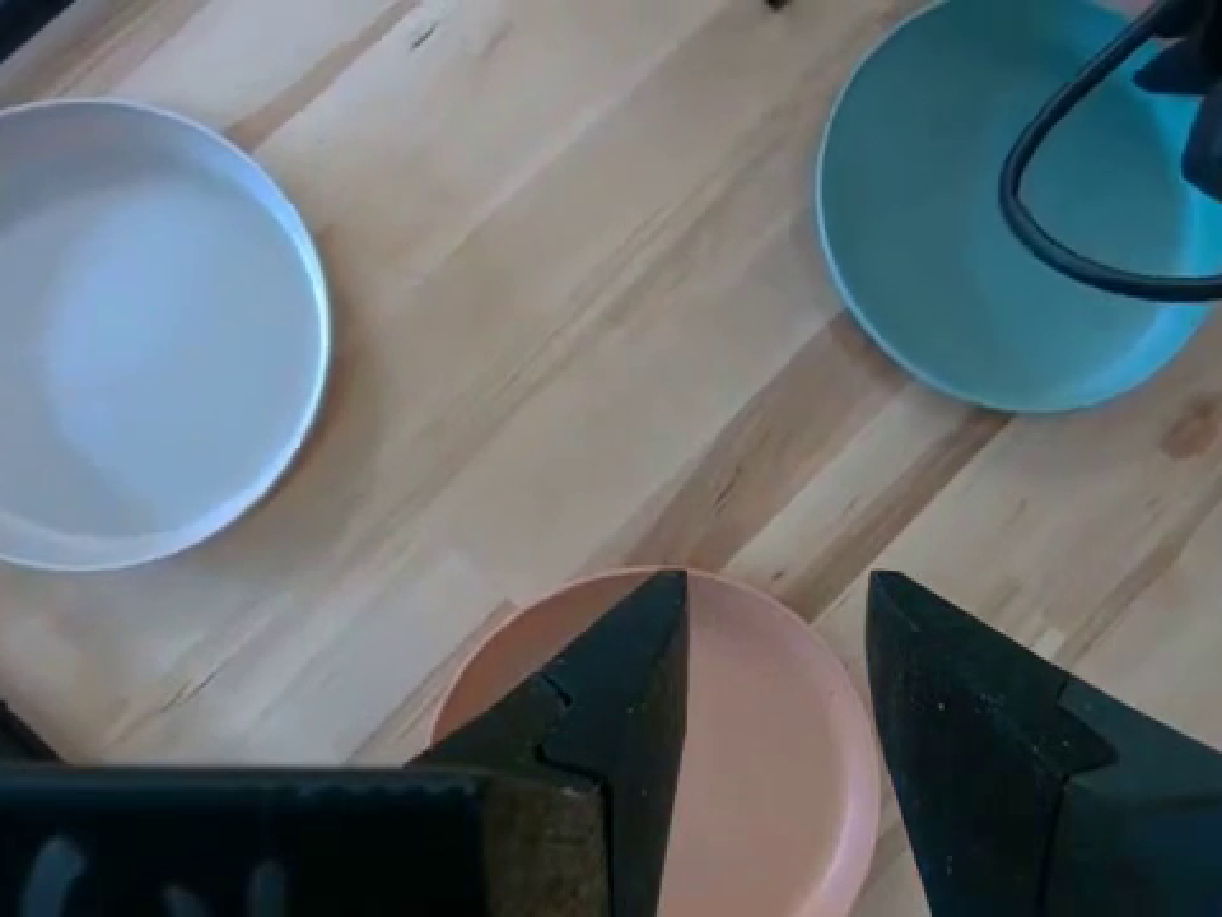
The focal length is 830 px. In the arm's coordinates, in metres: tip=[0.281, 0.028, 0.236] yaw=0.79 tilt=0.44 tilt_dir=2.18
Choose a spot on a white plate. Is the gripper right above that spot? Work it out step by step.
White plate: pixel (110, 294)
Spot straight below the gripper: (691, 557)
Gap right in the image: about -0.241 m
Gap up in the image: about 0.109 m
Image right, in the arm's axes = (cos(yaw), sin(yaw)) = (cos(0.79), sin(0.79)) = (0.704, 0.710)
Image up, in the arm's axes = (-sin(yaw), cos(yaw)) = (-0.710, 0.704)
Move = gap right * image right + gap up * image up = -0.241 * (0.704, 0.710) + 0.109 * (-0.710, 0.704) = (-0.247, -0.094) m
New position = tip + move = (0.281, 0.028) + (-0.247, -0.094) = (0.034, -0.066) m
Length of the move = sqrt((-0.247)^2 + (-0.094)^2) = 0.264 m
Lined up (within 0.02 m)? 0.264 >= 0.02, so no
